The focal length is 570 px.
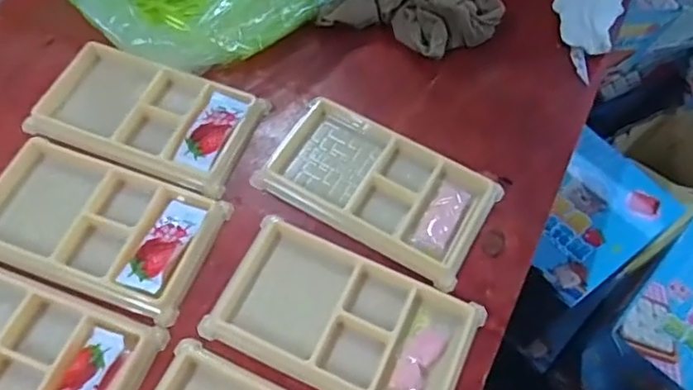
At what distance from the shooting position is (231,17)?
1.236 feet

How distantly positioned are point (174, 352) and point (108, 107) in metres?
0.177

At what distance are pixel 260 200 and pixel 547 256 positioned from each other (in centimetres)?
29.2

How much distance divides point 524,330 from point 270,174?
387 millimetres

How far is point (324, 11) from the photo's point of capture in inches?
15.90

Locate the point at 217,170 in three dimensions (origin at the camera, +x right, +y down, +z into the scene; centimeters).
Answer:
(-8.0, -1.5, 35.4)

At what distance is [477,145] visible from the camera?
1.256ft

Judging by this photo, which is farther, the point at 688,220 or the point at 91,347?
the point at 688,220

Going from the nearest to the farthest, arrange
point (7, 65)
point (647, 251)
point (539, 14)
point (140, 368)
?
point (140, 368) < point (7, 65) < point (539, 14) < point (647, 251)

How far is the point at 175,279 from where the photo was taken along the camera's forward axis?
31.6 cm

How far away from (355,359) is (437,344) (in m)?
0.046

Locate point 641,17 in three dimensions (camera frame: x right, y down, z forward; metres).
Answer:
(0.354, -0.213, 0.684)

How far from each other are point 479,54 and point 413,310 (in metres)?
0.205

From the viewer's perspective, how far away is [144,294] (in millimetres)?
310

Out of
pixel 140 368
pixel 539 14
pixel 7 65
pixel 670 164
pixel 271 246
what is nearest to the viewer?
pixel 140 368

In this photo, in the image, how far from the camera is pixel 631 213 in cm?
53.6

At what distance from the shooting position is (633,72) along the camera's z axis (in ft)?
2.825

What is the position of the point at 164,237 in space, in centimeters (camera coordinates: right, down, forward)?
(-10.4, 2.4, 32.6)

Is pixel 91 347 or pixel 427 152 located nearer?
pixel 91 347

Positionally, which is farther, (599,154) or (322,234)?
(599,154)

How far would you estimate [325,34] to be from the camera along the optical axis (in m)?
0.423

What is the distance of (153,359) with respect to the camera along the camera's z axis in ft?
0.986
